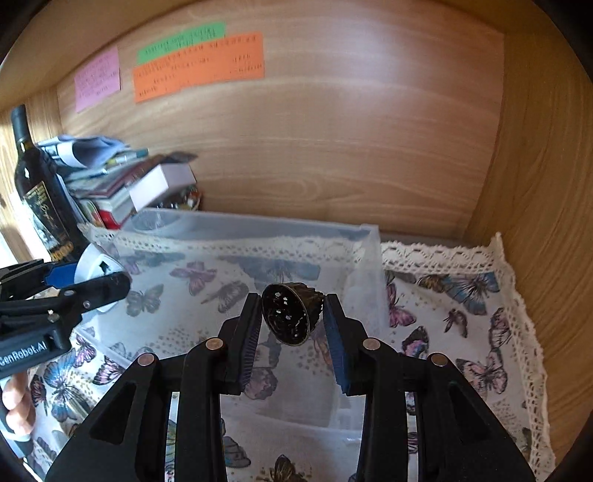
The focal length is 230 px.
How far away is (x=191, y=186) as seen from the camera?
1.000 feet

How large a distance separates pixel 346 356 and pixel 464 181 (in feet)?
1.021

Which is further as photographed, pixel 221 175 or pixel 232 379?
pixel 221 175

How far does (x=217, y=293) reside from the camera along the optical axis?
0.745ft

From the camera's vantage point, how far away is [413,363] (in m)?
0.068

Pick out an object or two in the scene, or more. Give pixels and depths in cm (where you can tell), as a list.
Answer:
- butterfly-print cloth [463, 297]: 20.4 cm
- dark wine bottle [37, 185]
- small dark fluted metal cup [291, 313]: 11.3 cm

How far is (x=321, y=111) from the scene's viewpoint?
0.235 metres

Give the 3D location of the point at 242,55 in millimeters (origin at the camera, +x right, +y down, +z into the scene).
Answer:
(-57, -226, 196)

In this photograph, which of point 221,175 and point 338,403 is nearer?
point 338,403

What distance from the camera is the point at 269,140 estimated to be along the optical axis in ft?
0.878

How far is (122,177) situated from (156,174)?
61mm

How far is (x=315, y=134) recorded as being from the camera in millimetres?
255

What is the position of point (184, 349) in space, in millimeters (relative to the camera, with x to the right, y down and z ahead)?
(-96, 93, 175)

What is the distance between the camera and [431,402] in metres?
0.049

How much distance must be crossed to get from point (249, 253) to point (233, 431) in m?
0.193

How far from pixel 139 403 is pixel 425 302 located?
24.4 centimetres

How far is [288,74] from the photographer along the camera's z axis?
0.688 feet

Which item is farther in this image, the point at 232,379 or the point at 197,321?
the point at 197,321
